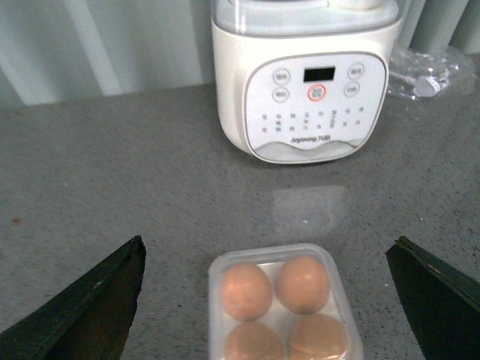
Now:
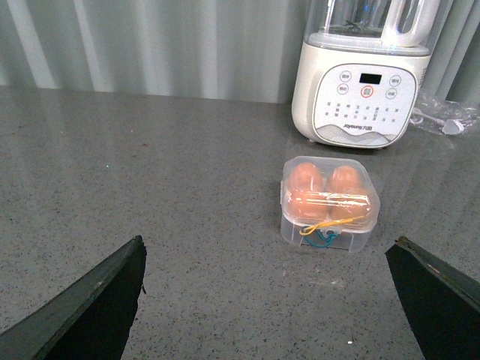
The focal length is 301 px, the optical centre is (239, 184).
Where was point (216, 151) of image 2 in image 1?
[122, 209]
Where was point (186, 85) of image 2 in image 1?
[74, 82]
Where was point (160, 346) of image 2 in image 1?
out of view
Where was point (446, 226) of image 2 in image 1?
hidden
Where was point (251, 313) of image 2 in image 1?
out of view
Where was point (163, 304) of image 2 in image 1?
out of view
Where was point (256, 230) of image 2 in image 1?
out of view
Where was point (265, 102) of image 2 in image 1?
[187, 85]
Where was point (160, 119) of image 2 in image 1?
[41, 156]
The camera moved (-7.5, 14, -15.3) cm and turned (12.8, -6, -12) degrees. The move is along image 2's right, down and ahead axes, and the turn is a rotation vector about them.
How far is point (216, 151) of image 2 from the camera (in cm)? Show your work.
Same point in image 1: (122, 209)
Lens distortion: small
Corrected for the turn = (122, 209) rotated by (-12.8, 6, 12) degrees = (144, 254)
Shift in y = 254 - 151 = 103 px
Pixels from centre = 254 - 184 = 70 px
Depth = (focal length * move down - pixels from centre * move ahead) / shift = (301 * 14 - 70 * (-15.3)) / 103 = (4214 - (-1071)) / 103 = 5285 / 103 = 51.3 cm
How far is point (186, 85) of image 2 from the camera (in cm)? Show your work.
Same point in image 1: (74, 82)
Lens distortion: small
Corrected for the turn = (74, 82) rotated by (-12.8, 6, 12) degrees = (136, 130)
Shift in x = 136 - 186 = -50 px
Pixels from centre = 136 - 239 = -103 px
Depth = (focal length * move right - pixels from centre * move ahead) / shift = (301 * (-7.5) - (-103) * (-15.3)) / (-50) = (-2257.5 - 1575.9) / (-50) = -3833.4 / (-50) = 76.7 cm
